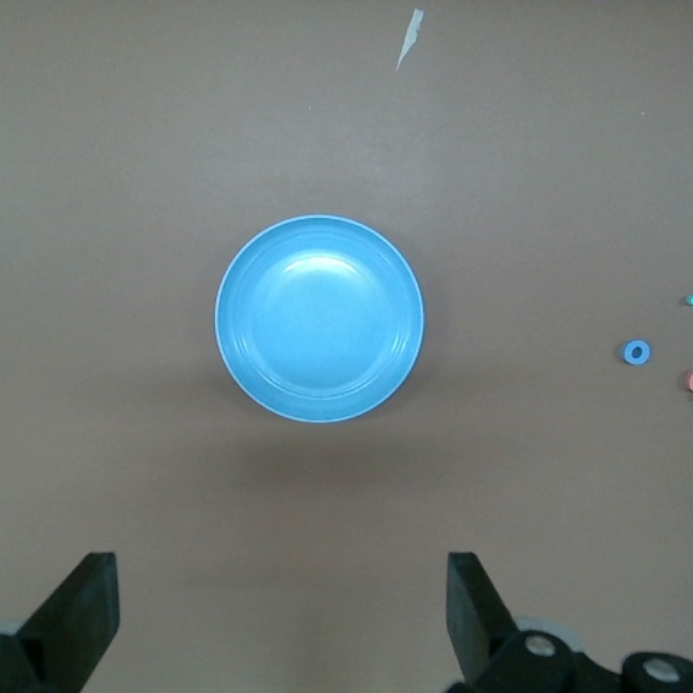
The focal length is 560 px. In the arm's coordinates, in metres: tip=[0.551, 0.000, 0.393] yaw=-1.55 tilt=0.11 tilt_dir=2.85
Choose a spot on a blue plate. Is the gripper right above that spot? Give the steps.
Blue plate: at (319, 309)
Spot straight below the gripper: (322, 338)
Error right in the picture ≈ -0.002 m
Error up in the picture ≈ 0.028 m
Picture right, in the arm's axes = (cos(yaw), sin(yaw)) = (cos(-1.55), sin(-1.55)) = (0.021, -1.000)
Picture up, in the arm's axes = (-sin(yaw), cos(yaw)) = (1.000, 0.021)
Move = error right × picture right + error up × picture up = -0.002 × (0.021, -1.000) + 0.028 × (1.000, 0.021) = (0.028, 0.003) m
Goal = tip + move = (0.551, 0.000) + (0.028, 0.003) = (0.579, 0.003) m
Length of the move = √(0.028² + 0.003²) = 0.028 m
Lined up (within 0.02 m)? 0.028 ≥ 0.02, so no
